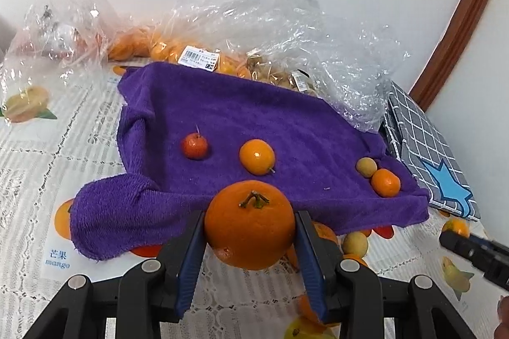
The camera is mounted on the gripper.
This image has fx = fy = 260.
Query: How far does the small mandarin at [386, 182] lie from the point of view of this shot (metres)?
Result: Around 0.275 metres
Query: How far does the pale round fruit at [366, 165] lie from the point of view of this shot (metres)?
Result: Around 0.302 metres
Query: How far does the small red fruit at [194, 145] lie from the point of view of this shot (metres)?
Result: Around 0.217 metres
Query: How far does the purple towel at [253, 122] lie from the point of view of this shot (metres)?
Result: Around 0.316 metres
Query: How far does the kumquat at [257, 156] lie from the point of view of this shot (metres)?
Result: Around 0.227 metres
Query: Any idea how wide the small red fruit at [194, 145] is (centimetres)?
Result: Around 2.4 centimetres
